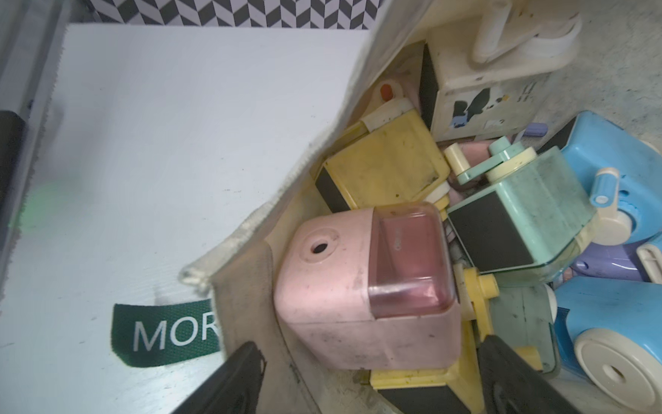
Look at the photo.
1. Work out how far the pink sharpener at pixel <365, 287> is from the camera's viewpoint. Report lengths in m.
0.109 m
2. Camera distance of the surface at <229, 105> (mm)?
315 mm
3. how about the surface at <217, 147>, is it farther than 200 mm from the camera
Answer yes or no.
yes
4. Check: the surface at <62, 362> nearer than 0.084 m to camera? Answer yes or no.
no
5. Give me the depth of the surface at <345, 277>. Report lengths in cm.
11.4 cm
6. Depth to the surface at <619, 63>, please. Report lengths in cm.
15.6 cm
